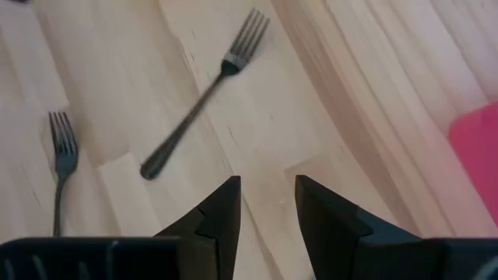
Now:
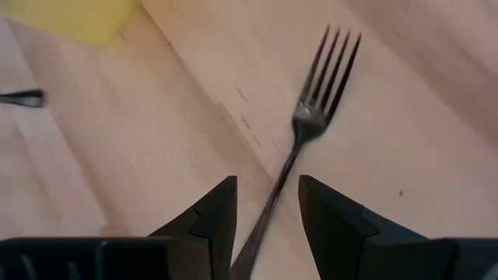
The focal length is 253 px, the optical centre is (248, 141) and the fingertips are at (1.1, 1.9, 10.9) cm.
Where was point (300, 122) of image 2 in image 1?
[227, 63]
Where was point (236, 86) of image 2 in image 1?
[191, 28]
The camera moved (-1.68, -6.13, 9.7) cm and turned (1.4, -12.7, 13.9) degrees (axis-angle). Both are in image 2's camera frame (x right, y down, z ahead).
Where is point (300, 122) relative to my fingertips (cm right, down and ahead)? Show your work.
Match in image 1: (227, 63)
Lens distortion: small
With the camera's turn undone = (227, 63) rotated by (-1.4, 12.7, -13.9) degrees = (265, 70)
Parallax in y = 70 - 122 = -52 px
Pixels from centre = 70 - 141 = -71 px
Depth = (focal length · move down - pixels from centre · move ahead) / parallax = (253 · (-6.13) - (-71) · 9.7) / (-52) = (-1550.89 - (-688.7)) / (-52) = -862.19 / (-52) = 16.6 cm
Right of the camera = (x - centre x) · depth / focal length = (300 - 248) · 16.6 / 253 = 3.4 cm
Down from the camera = (y - centre y) · depth / focal length = (122 - 141) · 16.6 / 253 = -1.2 cm
From the fingertips = (right, down, depth) - fingertips = (3.4, -1.2, 16.6) - (1.1, 1.9, 10.9) = (2.3, -3.1, 5.7) cm
Would the fingertips close on that exact spot? no
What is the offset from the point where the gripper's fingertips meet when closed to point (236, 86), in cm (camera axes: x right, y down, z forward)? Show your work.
Match in image 1: (191, 28)
Lens distortion: small
With the camera's turn undone = (191, 28) rotated by (-1.4, 12.7, -13.9) degrees = (224, 49)
Parallax in y = 49 - 86 = -37 px
Pixels from centre = 49 - 141 = -92 px
Depth = (focal length · move down - pixels from centre · move ahead) / parallax = (253 · (-6.13) - (-92) · 9.7) / (-37) = (-1550.89 - (-892.4)) / (-37) = -658.49 / (-37) = 17.8 cm
Right of the camera = (x - centre x) · depth / focal length = (236 - 248) · 17.8 / 253 = -0.8 cm
Down from the camera = (y - centre y) · depth / focal length = (86 - 141) · 17.8 / 253 = -3.9 cm
From the fingertips = (right, down, depth) - fingertips = (-0.8, -3.9, 17.8) - (1.1, 1.9, 10.9) = (-1.9, -5.8, 6.9) cm
Would the fingertips close on that exact spot? no
